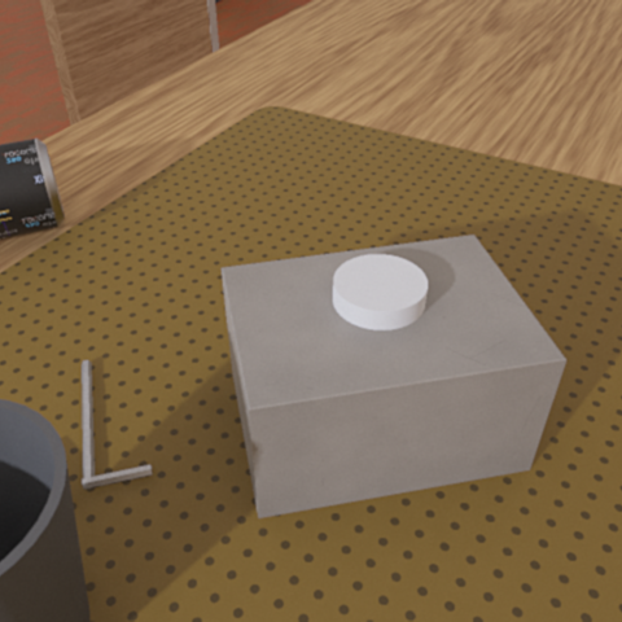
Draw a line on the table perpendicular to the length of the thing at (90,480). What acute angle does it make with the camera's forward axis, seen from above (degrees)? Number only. 75
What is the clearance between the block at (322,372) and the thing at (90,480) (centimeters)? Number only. 3.9
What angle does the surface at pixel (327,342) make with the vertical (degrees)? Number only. 90
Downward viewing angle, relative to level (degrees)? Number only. 40
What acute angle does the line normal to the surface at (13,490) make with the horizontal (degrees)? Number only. 8
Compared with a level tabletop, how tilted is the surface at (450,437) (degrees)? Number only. 90
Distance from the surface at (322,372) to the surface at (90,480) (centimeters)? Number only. 10.7
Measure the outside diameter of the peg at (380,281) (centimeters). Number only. 3.5
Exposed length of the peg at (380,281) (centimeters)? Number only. 0.9
